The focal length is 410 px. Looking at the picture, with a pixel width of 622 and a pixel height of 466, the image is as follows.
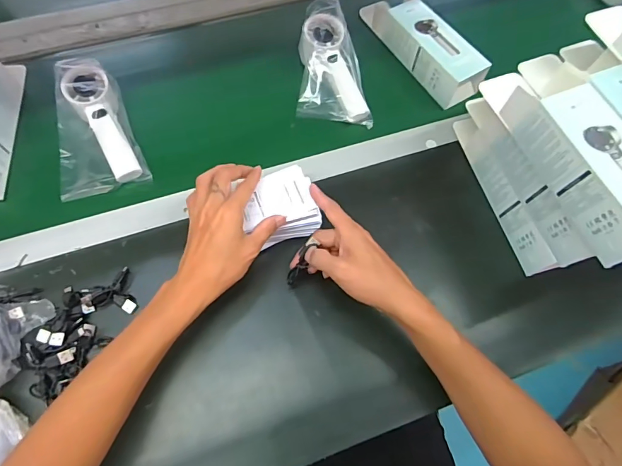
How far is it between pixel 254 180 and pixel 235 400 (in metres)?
0.237

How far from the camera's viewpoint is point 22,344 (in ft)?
1.356

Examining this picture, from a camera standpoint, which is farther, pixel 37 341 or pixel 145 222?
pixel 145 222

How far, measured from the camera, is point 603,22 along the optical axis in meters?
0.433

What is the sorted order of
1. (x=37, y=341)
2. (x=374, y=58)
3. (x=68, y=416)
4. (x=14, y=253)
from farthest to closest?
1. (x=374, y=58)
2. (x=14, y=253)
3. (x=37, y=341)
4. (x=68, y=416)

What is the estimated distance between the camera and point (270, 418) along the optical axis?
1.419 feet

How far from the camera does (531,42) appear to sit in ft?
2.838

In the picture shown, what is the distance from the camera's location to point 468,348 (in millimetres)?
390

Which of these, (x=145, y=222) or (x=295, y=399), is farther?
(x=145, y=222)

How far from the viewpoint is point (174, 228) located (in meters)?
0.507

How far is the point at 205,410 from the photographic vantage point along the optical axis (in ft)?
1.380

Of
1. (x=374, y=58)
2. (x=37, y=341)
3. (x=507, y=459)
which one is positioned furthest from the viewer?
(x=374, y=58)

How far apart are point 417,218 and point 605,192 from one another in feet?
0.676

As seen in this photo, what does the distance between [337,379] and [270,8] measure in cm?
60.8

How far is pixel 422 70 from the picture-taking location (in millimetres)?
617

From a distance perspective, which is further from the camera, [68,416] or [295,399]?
[295,399]

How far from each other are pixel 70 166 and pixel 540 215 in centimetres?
57.9

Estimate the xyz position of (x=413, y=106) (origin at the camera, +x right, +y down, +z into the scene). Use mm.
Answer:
(180, -224, 734)

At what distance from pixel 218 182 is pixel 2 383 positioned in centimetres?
30.0

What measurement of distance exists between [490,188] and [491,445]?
30.9 centimetres

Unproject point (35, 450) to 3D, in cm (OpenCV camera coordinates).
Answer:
(-21.0, 16.6, 30.1)

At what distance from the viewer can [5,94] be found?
1.792ft

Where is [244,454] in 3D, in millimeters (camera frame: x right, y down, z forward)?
(-69, 226, 414)
